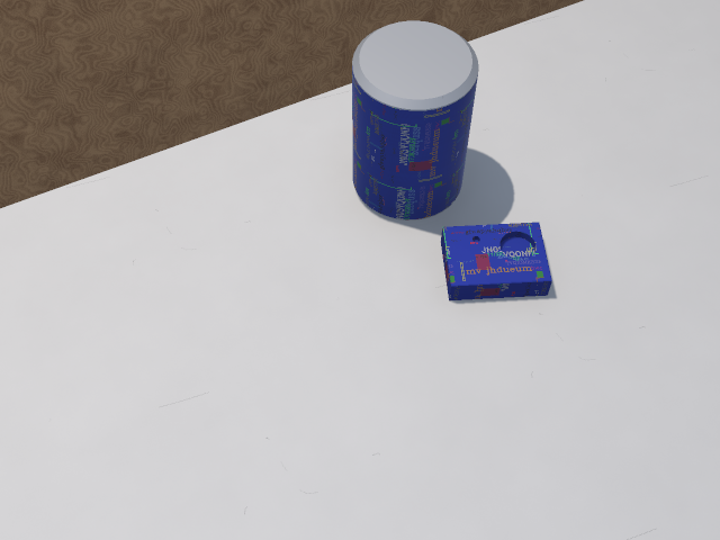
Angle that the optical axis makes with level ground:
55°
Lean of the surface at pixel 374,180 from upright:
0°
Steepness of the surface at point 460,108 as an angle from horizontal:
90°
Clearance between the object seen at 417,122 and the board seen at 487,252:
1.8 cm
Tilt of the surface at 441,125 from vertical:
0°
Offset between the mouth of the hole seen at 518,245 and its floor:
0.6 cm
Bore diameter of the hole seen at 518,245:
2.3 cm
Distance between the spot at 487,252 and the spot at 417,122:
9.8 cm
